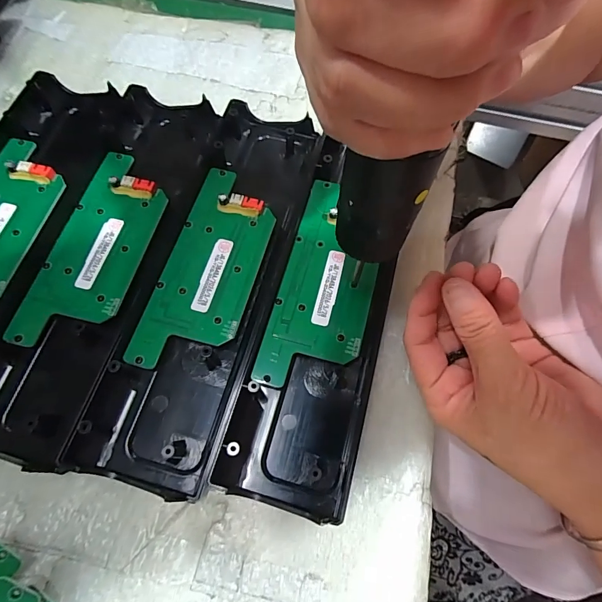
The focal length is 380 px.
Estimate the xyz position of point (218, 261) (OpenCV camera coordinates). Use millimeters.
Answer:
(-50, -24, 231)

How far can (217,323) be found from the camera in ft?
0.71

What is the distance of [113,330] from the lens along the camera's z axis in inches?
8.40

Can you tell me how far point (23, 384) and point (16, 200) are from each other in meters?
0.12

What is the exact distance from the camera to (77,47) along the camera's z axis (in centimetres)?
31.1

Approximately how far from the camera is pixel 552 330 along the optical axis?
20.0 cm

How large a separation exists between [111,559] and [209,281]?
0.15 m

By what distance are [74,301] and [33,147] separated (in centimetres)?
12.7

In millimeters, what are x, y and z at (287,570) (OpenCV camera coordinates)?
(-6, 128, 181)

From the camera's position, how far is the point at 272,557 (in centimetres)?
18.3

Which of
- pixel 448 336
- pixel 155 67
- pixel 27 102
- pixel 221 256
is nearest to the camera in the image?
pixel 448 336

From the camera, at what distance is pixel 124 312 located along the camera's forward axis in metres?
0.22

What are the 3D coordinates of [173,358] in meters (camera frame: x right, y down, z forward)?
(-0.072, 0.032, 0.214)

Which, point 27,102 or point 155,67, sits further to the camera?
point 155,67

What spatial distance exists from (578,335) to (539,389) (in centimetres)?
5.7

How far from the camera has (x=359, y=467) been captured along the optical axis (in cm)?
19.8

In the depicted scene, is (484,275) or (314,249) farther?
(314,249)

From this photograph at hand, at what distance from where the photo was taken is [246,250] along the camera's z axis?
235mm

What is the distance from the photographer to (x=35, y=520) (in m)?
0.19

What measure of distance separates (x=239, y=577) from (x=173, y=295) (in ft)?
0.49

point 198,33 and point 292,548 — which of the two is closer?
point 292,548

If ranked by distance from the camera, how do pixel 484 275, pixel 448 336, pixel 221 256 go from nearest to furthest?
pixel 484 275, pixel 448 336, pixel 221 256

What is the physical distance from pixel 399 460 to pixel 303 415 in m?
0.06
